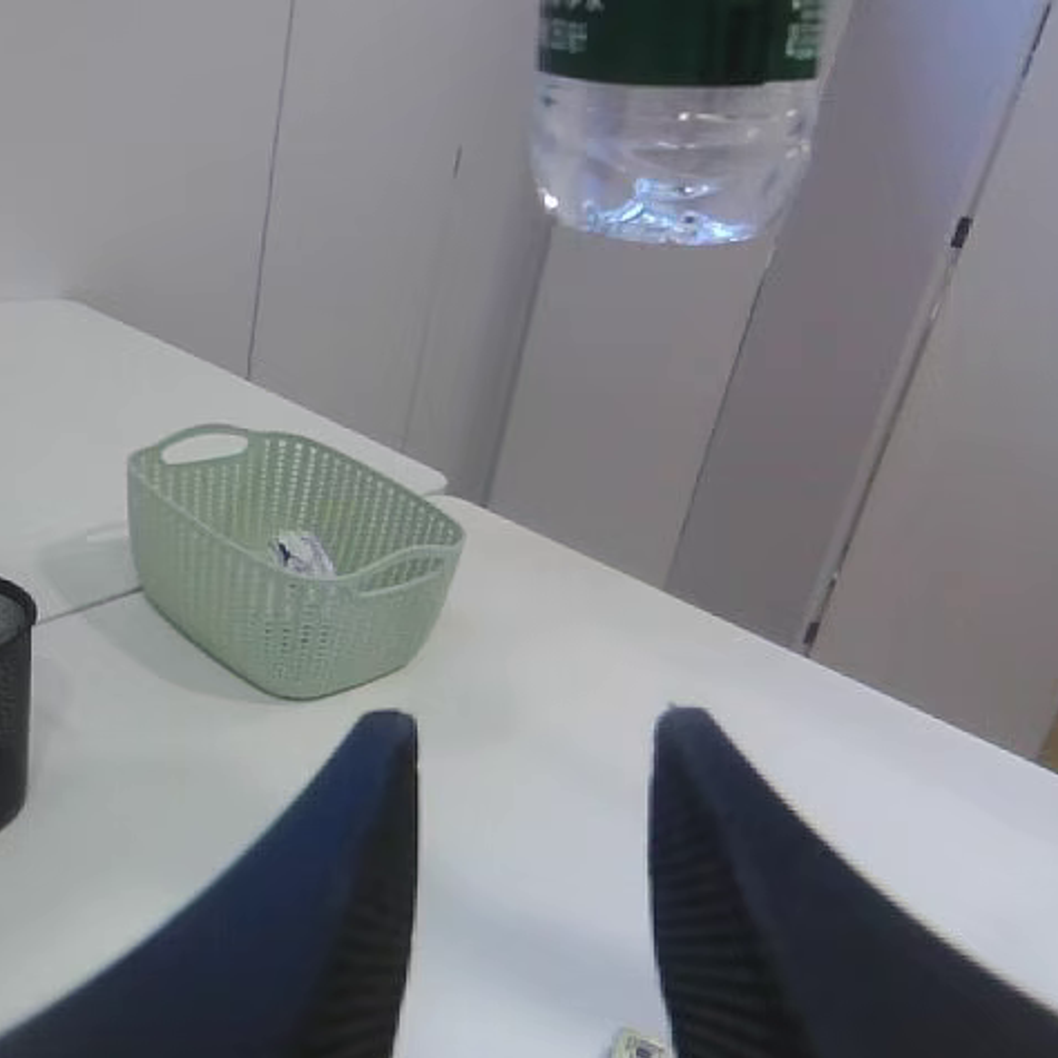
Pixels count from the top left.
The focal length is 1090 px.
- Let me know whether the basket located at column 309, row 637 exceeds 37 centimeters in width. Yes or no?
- No
